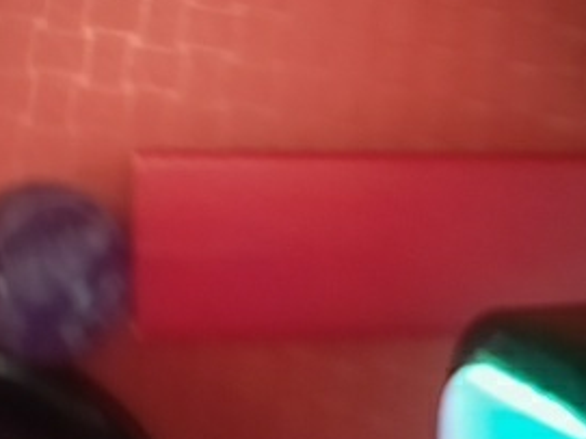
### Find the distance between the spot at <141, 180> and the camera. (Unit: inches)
4.2in from the camera.

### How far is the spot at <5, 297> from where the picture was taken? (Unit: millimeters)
Approximately 96mm.

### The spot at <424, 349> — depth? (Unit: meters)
The spot at <424, 349> sits about 0.135m away.

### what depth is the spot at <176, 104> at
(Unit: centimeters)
12.1cm from the camera.

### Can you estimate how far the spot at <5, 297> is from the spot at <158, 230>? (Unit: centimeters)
Roughly 2.5cm.

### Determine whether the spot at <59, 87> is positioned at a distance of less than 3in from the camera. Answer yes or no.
no

